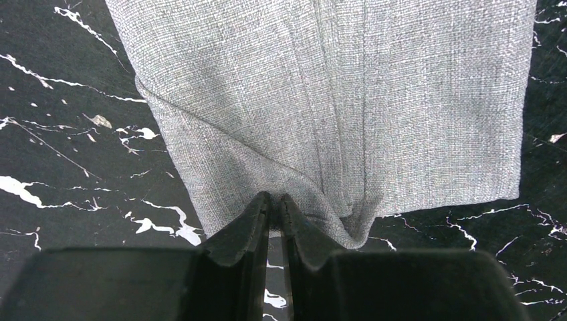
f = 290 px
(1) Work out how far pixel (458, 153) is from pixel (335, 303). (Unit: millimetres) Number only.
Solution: 120
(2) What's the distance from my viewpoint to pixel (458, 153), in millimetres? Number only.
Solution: 129
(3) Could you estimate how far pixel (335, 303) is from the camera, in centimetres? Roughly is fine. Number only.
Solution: 4
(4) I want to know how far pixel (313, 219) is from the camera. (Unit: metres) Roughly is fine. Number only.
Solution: 0.15
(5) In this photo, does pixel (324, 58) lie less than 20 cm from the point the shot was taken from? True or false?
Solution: true
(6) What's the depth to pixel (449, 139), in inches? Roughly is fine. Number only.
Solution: 5
